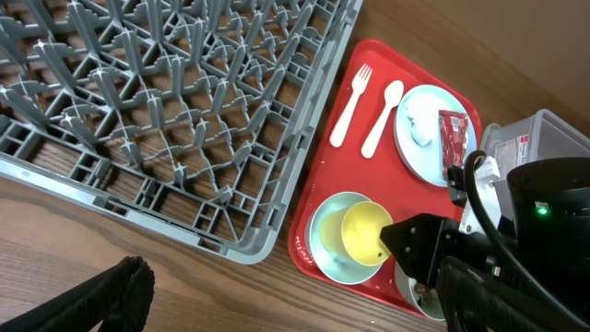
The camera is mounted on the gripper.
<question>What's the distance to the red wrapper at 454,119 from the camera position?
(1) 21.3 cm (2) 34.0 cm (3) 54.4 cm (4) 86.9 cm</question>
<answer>(3) 54.4 cm</answer>
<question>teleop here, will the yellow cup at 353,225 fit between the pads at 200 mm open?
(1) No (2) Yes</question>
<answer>(2) Yes</answer>
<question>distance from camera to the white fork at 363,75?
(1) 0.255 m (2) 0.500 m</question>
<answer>(2) 0.500 m</answer>
